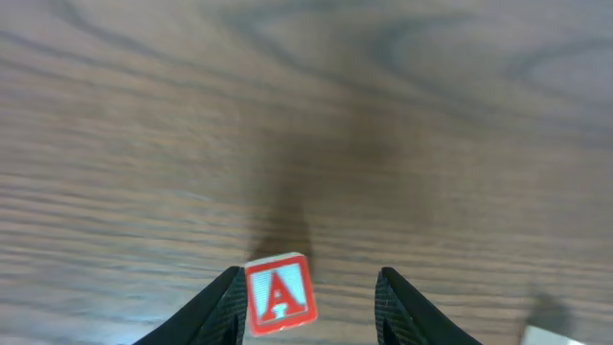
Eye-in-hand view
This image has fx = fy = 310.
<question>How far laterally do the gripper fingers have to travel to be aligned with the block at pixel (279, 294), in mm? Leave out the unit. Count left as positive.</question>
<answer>12</answer>
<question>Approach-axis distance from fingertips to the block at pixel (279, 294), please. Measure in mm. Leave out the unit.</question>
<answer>26</answer>
